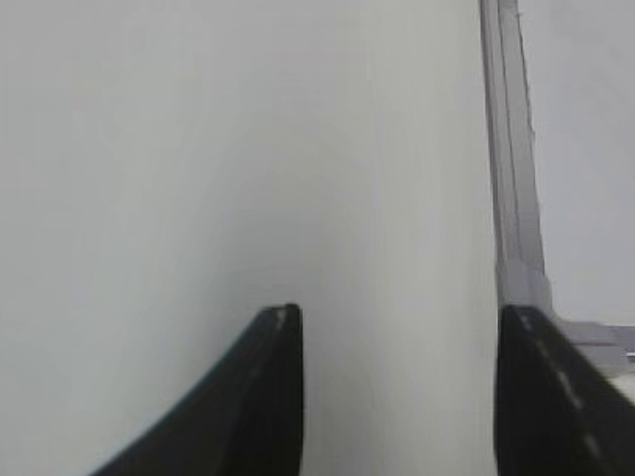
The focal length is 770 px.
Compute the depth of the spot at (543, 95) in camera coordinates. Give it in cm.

38 cm or so.

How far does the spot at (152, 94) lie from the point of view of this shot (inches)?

Looks like 16 in.

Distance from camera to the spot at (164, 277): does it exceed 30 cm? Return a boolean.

True

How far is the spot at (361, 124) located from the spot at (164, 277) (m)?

Straight line: 0.12 m.

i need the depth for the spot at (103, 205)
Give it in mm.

I'd estimate 382 mm.

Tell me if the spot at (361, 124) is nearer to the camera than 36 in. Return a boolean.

True

